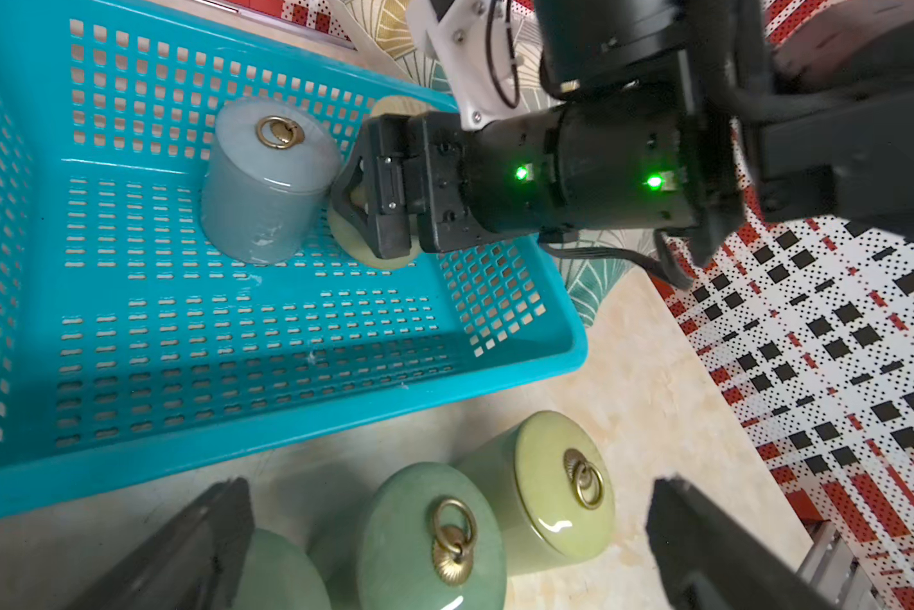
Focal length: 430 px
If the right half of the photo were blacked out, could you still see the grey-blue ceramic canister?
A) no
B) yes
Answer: B
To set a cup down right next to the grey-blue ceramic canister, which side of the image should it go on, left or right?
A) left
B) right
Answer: A
